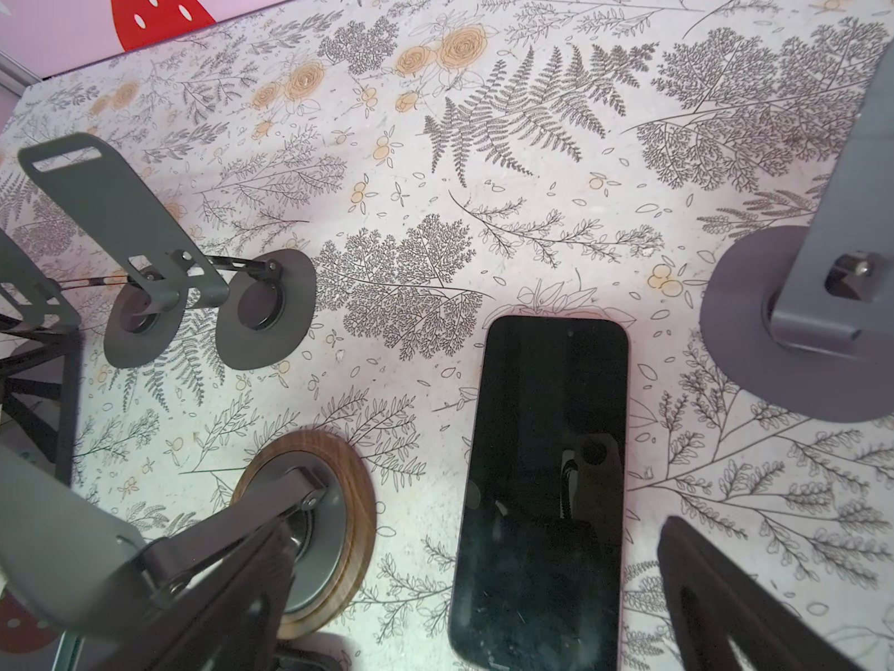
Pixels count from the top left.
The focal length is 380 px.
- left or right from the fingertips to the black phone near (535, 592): right
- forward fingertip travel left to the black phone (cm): 3
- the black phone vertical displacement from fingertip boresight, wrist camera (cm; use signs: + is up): -8
